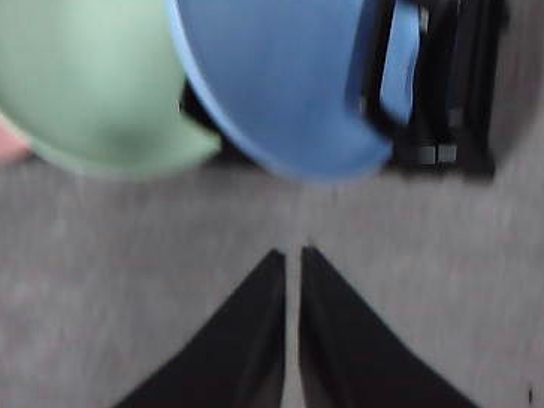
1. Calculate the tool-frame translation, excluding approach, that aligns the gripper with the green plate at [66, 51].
Left by 14.3 centimetres, down by 4.9 centimetres.
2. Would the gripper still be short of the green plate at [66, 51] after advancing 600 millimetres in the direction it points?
No.
